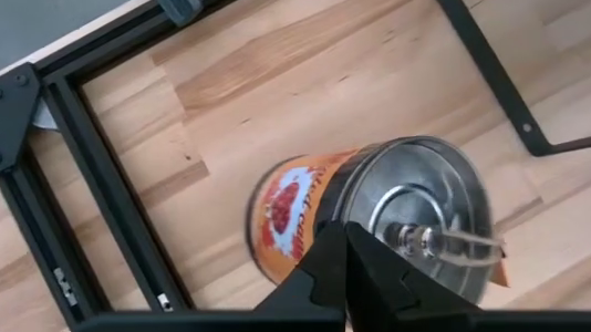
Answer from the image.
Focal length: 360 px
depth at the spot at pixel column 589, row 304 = 239 millimeters
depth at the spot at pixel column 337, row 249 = 83 millimeters
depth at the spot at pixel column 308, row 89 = 267 millimeters
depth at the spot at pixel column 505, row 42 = 263 millimeters
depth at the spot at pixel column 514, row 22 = 264 millimeters
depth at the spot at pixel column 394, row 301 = 59 millimeters
